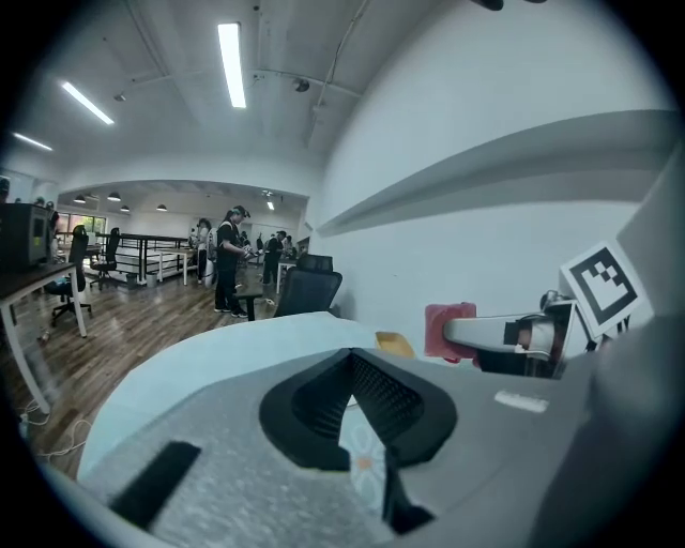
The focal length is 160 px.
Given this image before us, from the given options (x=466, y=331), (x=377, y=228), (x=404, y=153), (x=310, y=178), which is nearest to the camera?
(x=466, y=331)

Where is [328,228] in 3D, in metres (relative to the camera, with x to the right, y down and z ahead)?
(-0.264, -0.676, 2.436)

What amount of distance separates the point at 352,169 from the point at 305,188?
176.1cm

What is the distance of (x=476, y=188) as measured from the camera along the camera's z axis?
510 millimetres

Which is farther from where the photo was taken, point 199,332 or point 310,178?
point 310,178

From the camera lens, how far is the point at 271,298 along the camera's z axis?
3.062 metres

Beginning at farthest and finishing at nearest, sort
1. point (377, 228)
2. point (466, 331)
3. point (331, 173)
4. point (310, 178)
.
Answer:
point (310, 178), point (331, 173), point (377, 228), point (466, 331)

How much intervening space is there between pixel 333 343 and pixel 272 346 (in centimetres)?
21.3

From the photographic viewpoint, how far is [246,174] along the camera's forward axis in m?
2.401

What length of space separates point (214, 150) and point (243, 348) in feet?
12.031

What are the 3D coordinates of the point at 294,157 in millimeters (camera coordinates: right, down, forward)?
(-956, -2179, 2627)

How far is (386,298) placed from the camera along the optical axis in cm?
103.3

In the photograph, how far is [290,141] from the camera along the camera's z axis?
2.529m

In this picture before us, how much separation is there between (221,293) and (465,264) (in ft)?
9.206

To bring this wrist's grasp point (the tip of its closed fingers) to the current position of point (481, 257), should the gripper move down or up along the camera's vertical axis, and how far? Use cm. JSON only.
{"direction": "up", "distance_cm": 10.9}

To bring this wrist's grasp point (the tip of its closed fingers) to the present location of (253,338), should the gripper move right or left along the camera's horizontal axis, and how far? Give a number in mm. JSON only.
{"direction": "left", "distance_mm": 322}

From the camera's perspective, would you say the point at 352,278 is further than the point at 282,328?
Yes

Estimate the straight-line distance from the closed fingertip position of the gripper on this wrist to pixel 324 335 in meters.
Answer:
0.539

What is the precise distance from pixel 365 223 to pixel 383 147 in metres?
0.638

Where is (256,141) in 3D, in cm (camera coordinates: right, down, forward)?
(-166.6, -245.3, 231.5)

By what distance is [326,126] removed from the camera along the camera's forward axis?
6.595ft

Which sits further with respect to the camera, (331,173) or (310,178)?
(310,178)

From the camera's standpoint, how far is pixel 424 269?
769 millimetres

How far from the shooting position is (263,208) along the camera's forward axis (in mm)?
4520

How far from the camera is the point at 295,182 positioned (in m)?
2.729

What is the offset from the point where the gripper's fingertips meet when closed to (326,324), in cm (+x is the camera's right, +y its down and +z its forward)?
(-8.9, 18.1, 58.6)

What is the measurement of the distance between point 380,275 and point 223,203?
19.340ft
